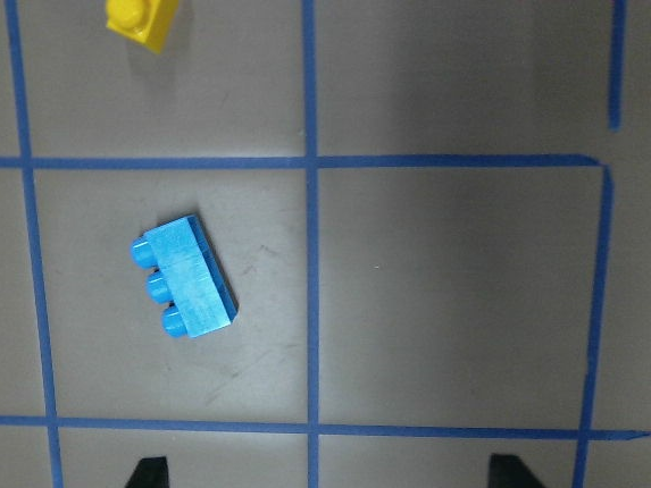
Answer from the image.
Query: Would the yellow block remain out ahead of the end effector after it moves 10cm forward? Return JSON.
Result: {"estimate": true}
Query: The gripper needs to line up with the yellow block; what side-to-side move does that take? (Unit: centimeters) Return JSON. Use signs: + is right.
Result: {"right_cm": -12.2}
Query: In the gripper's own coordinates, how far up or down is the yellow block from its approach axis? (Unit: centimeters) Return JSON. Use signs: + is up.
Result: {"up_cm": 21.4}
